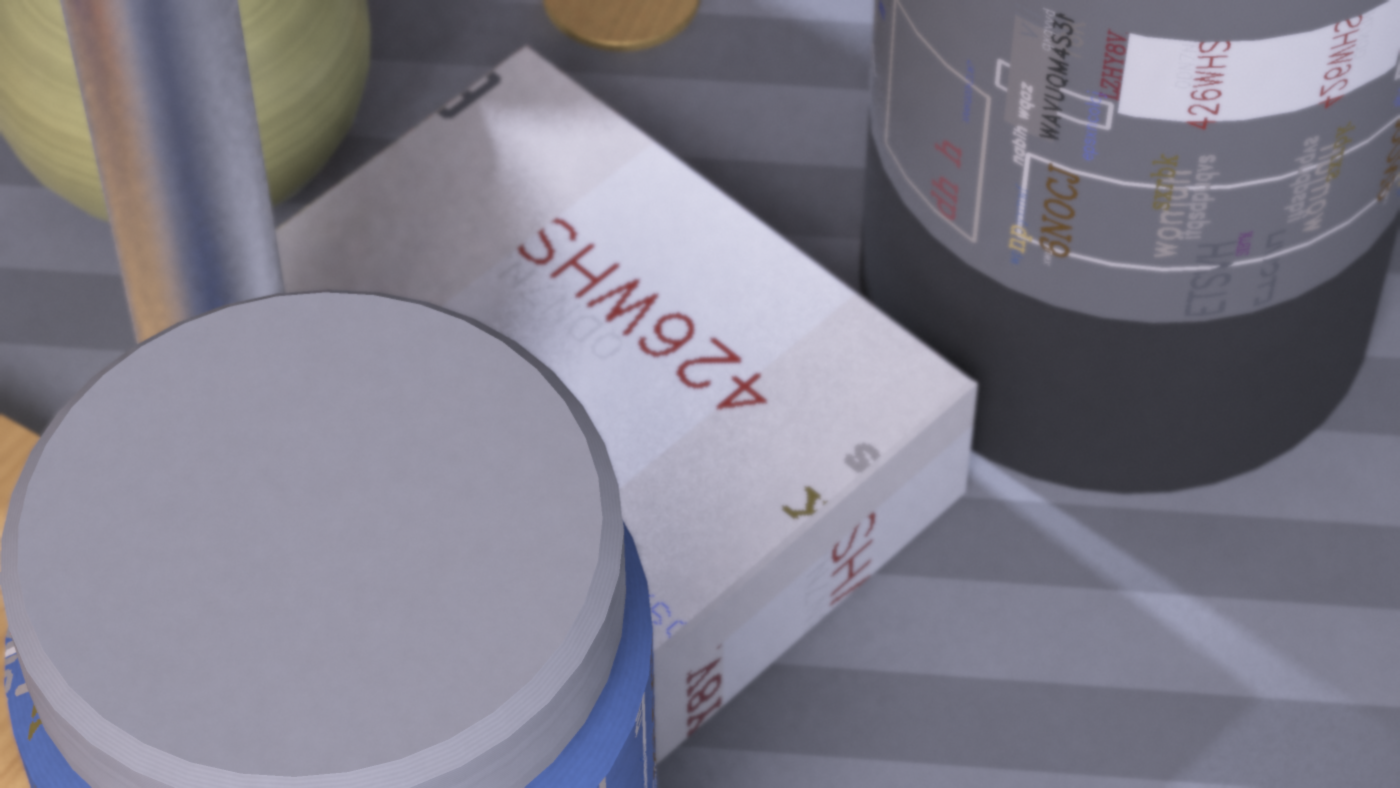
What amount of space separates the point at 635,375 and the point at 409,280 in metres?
0.035

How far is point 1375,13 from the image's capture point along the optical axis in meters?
0.406

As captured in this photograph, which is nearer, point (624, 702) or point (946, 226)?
point (624, 702)

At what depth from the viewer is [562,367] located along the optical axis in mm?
457

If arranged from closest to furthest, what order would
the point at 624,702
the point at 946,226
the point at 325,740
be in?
the point at 325,740
the point at 624,702
the point at 946,226

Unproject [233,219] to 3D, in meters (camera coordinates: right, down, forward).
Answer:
(-0.053, -0.020, 0.387)

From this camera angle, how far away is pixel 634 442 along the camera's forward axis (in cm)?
45.0

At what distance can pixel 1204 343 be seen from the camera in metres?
0.450

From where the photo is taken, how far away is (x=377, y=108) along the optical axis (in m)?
0.521

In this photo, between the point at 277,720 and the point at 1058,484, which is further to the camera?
the point at 1058,484

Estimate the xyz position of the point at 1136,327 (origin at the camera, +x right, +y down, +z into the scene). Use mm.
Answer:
(58, -9, 447)

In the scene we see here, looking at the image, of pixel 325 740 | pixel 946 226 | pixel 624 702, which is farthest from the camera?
pixel 946 226

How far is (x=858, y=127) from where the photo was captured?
519 mm

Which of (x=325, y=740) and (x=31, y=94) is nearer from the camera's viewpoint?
(x=325, y=740)

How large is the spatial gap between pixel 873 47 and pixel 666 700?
0.093 metres

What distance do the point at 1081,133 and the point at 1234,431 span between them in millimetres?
68

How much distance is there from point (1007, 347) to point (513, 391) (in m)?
0.139

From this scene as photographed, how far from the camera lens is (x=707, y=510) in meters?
0.443

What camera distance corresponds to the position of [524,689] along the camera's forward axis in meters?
0.314

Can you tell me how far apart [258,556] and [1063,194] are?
0.475ft

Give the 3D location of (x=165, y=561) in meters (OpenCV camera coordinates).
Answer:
(-0.051, 0.016, 0.322)

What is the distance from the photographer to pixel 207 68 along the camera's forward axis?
1.203ft
